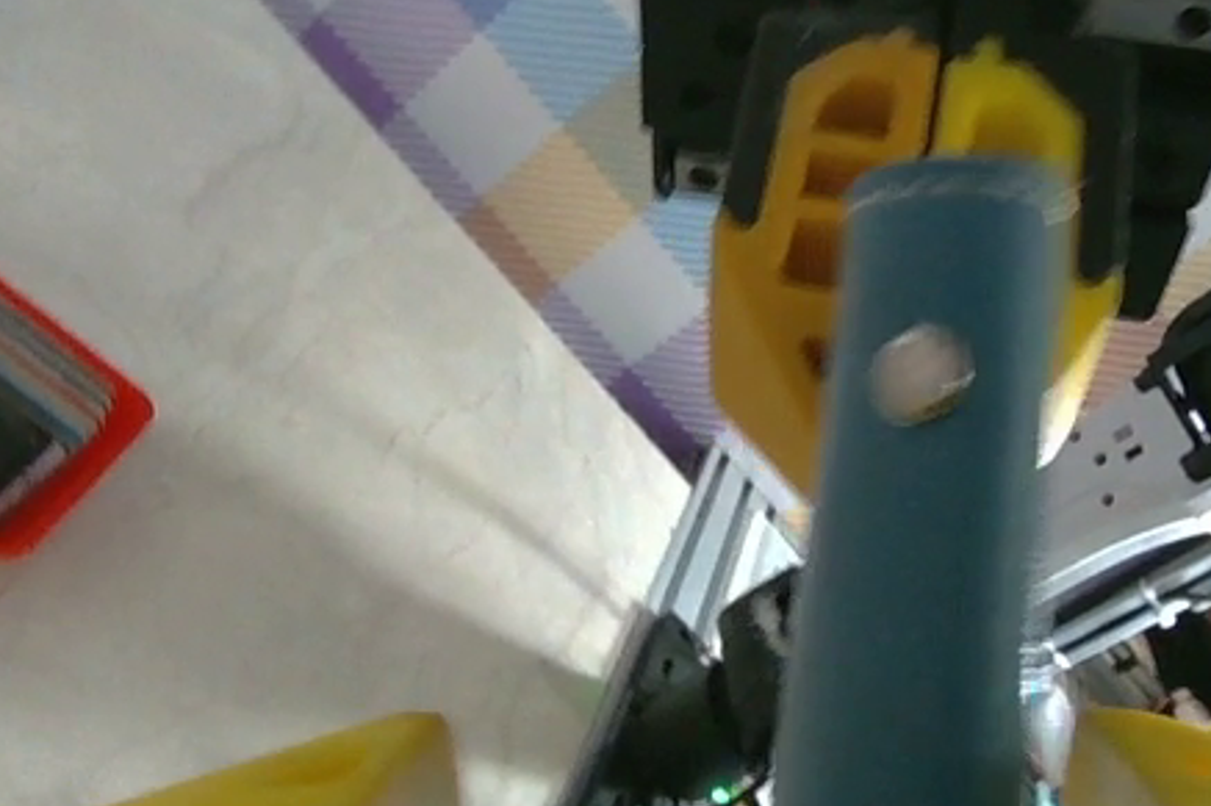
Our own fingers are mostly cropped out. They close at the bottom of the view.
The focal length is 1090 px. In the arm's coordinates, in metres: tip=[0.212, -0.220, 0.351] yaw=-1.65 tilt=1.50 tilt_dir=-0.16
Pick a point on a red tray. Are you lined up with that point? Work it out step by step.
Red tray: at (78, 466)
Spot straight below the gripper: below the picture
Gap right in the picture ≈ -0.044 m
Gap up in the picture ≈ 0.252 m
Picture right, in the arm's axes = (cos(yaw), sin(yaw)) = (cos(-1.65), sin(-1.65)) = (-0.079, -0.997)
Picture up, in the arm's axes = (-sin(yaw), cos(yaw)) = (0.997, -0.079)
Move = gap right × picture right + gap up × picture up = -0.044 × (-0.079, -0.997) + 0.252 × (0.997, -0.079) = (0.255, 0.024) m
Goal = tip + move = (0.212, -0.220) + (0.255, 0.024) = (0.467, -0.196) m
Distance to move = √(0.255² + 0.024²) = 0.256 m
Lined up (within 0.02 m)? 0.256 ≥ 0.02, so no
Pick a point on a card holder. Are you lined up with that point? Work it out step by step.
Card holder: at (921, 605)
Spot straight below the gripper: below the picture
Gap right in the picture ≈ -0.012 m
Gap up in the picture ≈ -0.007 m (measured in the arm's xy plane; from this camera angle, the point appears above the landing spot)
Picture right, in the arm's axes = (cos(yaw), sin(yaw)) = (cos(-1.65), sin(-1.65)) = (-0.079, -0.997)
Picture up, in the arm's axes = (-sin(yaw), cos(yaw)) = (0.997, -0.079)
Move = gap right × picture right + gap up × picture up = -0.012 × (-0.079, -0.997) + (-0.007) × (0.997, -0.079) = (-0.006, 0.013) m
Goal = tip + move = (0.212, -0.220) + (-0.006, 0.013) = (0.206, -0.207) m
Distance to move = √((-0.006)² + 0.013²) = 0.014 m
Lined up (within 0.02 m)? 0.014 < 0.02, so yes
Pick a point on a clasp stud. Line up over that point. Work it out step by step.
Clasp stud: at (921, 375)
Spot straight below the gripper: below the picture
Gap right in the picture ≈ -0.020 m
Gap up in the picture ≈ 0.005 m
Picture right, in the arm's axes = (cos(yaw), sin(yaw)) = (cos(-1.65), sin(-1.65)) = (-0.079, -0.997)
Picture up, in the arm's axes = (-sin(yaw), cos(yaw)) = (0.997, -0.079)
Move = gap right × picture right + gap up × picture up = -0.020 × (-0.079, -0.997) + 0.005 × (0.997, -0.079) = (0.007, 0.020) m
Goal = tip + move = (0.212, -0.220) + (0.007, 0.020) = (0.219, -0.200) m
Distance to move = √(0.007² + 0.020²) = 0.021 m
Lined up before moving (within 0.02 m)? 0.021 ≥ 0.02, so no
